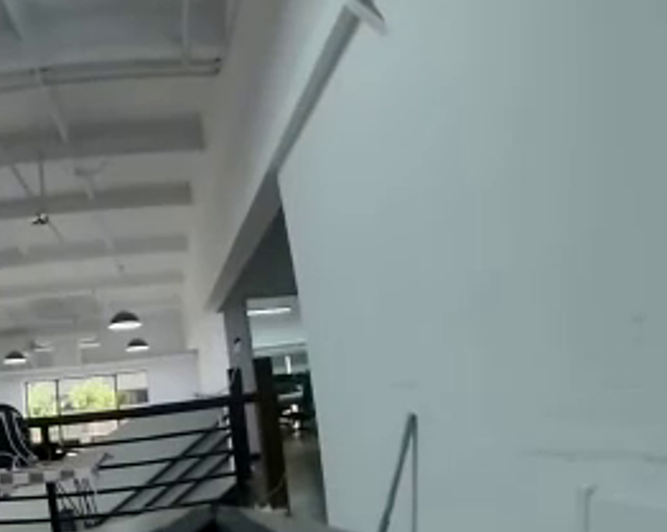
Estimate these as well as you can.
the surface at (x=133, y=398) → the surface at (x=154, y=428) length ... 1.75 m
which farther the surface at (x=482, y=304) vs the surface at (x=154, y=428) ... The surface at (x=154, y=428)
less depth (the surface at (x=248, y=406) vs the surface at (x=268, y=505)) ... The surface at (x=268, y=505)
